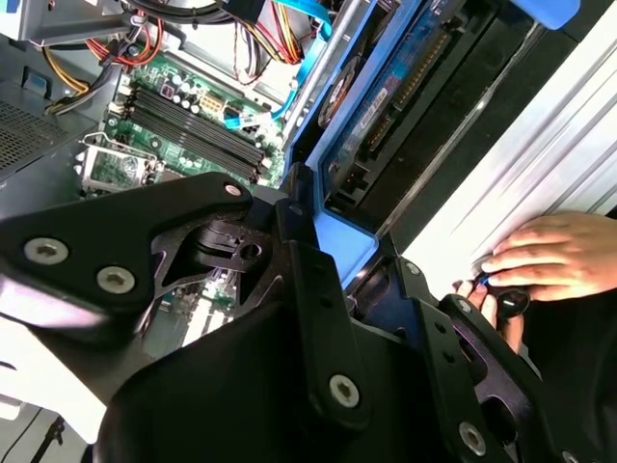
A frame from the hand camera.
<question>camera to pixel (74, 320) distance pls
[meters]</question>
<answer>It's 0.062 meters away.</answer>
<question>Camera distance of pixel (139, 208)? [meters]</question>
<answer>I'd say 0.085 meters.</answer>
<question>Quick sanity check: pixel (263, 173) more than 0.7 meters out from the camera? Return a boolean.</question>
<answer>False</answer>
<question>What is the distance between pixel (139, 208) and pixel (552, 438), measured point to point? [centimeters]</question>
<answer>Roughly 10.4 centimeters.</answer>
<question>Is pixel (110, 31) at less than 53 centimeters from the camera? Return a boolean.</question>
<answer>True</answer>
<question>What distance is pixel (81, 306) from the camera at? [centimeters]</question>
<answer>It's about 6.1 centimeters away.</answer>
